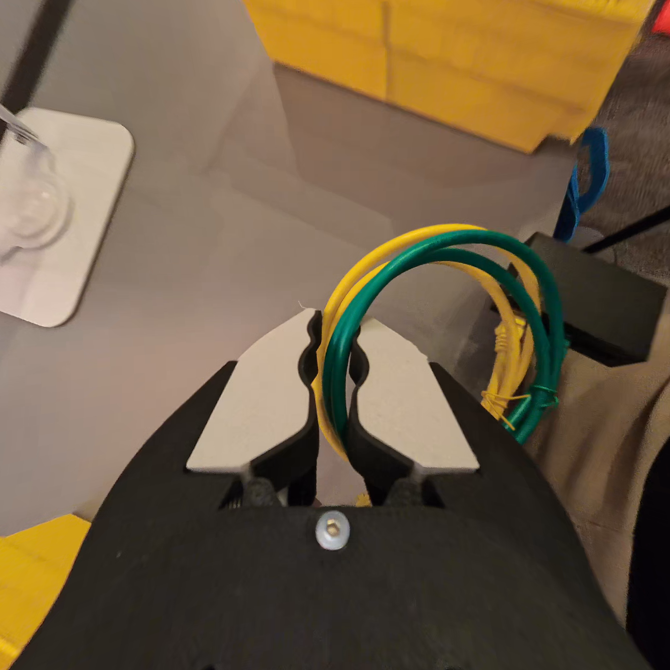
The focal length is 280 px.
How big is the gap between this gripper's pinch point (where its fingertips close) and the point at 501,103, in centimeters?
21.2

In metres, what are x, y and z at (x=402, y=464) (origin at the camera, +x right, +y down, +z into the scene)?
(0.015, 0.029, 0.064)

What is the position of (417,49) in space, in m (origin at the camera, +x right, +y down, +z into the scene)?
(0.059, -0.202, 0.199)

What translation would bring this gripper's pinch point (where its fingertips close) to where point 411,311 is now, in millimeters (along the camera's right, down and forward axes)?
(64, -10, 94)

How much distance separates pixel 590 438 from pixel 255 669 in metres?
0.28

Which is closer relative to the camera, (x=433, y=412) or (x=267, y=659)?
(x=267, y=659)

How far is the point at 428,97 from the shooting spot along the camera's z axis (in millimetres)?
232

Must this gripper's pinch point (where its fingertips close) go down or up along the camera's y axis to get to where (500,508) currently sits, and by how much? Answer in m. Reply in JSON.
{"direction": "down", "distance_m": 0.045}

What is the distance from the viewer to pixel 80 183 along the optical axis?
29.9cm

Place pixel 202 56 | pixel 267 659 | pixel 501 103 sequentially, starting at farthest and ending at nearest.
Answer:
pixel 202 56 > pixel 501 103 > pixel 267 659

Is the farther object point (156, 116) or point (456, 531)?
point (156, 116)

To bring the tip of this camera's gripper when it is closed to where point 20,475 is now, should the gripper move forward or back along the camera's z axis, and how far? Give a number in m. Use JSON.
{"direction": "forward", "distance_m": 0.134}

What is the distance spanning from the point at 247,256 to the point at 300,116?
5.76 inches

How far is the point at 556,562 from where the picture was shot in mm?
48

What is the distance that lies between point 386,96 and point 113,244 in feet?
0.99

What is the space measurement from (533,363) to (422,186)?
17.1 cm

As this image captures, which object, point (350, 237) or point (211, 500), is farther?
point (350, 237)

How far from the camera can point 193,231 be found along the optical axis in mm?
277

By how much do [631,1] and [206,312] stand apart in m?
0.32

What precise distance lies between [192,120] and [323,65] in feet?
0.47

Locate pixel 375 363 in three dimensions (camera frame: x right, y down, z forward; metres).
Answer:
(0.013, 0.009, 0.093)

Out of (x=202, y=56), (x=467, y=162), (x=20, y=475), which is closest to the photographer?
(x=467, y=162)

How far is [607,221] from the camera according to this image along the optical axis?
86.8 centimetres

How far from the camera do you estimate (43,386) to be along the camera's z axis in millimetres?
283

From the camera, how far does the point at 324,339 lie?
137 mm

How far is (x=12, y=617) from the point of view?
16.3 cm

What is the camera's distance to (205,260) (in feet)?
0.89
